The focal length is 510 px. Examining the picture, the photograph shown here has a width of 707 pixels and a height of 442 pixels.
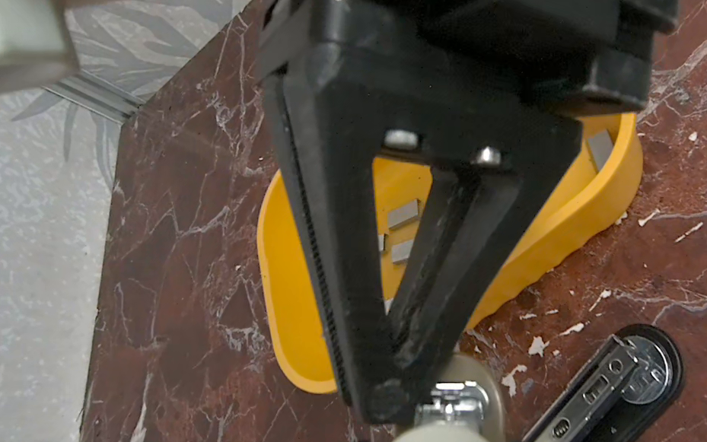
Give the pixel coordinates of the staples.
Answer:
(404,216)

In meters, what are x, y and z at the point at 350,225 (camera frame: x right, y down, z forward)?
(0.000, 0.001, 0.107)

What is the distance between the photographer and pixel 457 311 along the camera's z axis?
123 millimetres

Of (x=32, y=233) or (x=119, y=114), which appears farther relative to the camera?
(x=119, y=114)

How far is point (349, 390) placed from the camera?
0.13 m

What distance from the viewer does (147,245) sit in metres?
0.63

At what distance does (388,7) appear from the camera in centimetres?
9.6

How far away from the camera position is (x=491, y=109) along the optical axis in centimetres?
10.5

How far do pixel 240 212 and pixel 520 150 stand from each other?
43.7cm

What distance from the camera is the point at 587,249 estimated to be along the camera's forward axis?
0.27 metres

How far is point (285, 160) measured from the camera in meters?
0.13

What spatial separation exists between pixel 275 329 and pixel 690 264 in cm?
23.7

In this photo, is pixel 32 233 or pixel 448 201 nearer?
pixel 448 201

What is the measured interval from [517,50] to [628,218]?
0.673 feet

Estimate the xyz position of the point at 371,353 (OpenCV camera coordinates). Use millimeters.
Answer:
(5, 27, 119)

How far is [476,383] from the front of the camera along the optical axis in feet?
0.37

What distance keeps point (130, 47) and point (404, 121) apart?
79.0 centimetres

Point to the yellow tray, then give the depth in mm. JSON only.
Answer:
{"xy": [587, 216], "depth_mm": 229}

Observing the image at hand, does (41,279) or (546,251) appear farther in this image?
(41,279)
